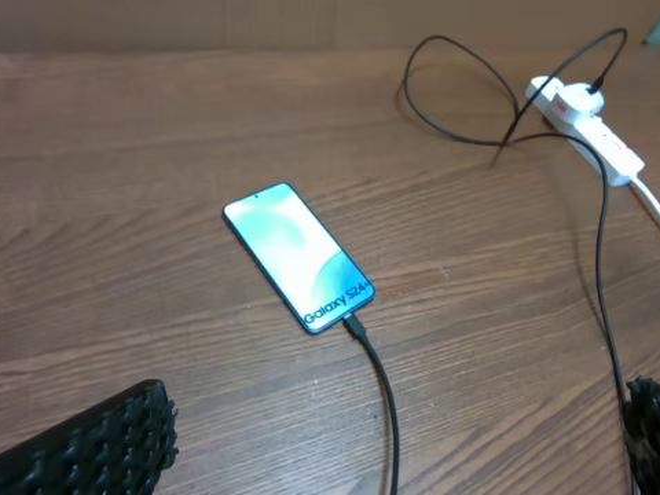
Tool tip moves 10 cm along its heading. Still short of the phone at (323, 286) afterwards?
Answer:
Yes.
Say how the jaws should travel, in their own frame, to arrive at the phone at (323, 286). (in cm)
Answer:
Left by 5.7 cm, down by 13.7 cm and forward by 27.7 cm.
